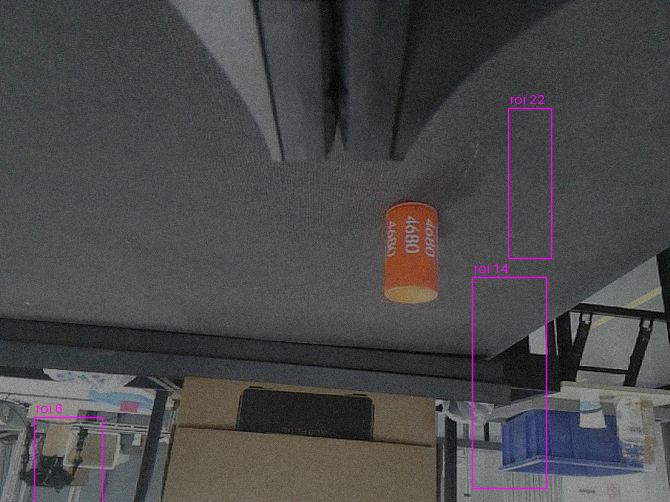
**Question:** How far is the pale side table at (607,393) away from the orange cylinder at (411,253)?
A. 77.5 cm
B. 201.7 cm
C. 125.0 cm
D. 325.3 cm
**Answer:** C

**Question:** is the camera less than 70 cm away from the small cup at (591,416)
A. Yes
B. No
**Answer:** B

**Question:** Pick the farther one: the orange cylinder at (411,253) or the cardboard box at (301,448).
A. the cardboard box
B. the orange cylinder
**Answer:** A

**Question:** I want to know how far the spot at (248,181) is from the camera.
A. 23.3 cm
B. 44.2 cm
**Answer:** B

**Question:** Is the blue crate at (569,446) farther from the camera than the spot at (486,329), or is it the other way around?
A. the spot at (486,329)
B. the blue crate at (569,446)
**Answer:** B

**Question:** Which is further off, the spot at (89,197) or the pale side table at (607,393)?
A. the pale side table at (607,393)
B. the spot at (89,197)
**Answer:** A

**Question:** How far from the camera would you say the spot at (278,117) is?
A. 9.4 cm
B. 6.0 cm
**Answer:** A

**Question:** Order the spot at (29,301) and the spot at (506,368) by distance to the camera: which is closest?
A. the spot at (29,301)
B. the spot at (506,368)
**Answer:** A

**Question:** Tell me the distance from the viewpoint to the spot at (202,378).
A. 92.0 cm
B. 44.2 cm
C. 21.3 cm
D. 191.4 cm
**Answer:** A

